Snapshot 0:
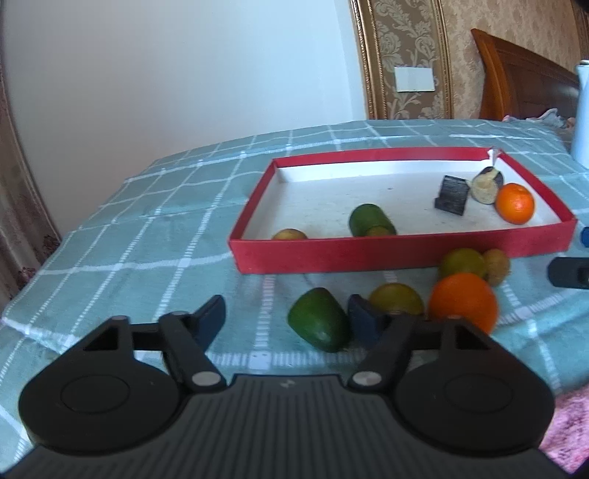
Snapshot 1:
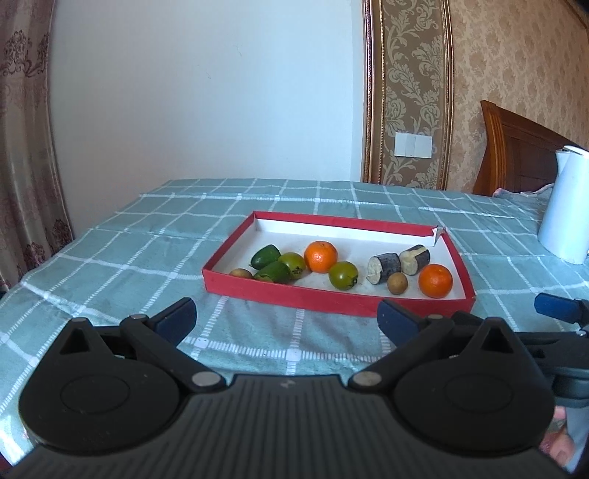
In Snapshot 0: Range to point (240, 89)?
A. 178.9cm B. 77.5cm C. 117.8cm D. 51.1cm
B.
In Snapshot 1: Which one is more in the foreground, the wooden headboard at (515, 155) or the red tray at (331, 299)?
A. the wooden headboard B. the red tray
B.
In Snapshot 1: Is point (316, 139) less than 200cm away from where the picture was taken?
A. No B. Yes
B.
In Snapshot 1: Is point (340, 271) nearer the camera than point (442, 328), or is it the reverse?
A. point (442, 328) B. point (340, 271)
A.
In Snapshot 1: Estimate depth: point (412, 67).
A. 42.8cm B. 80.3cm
B.
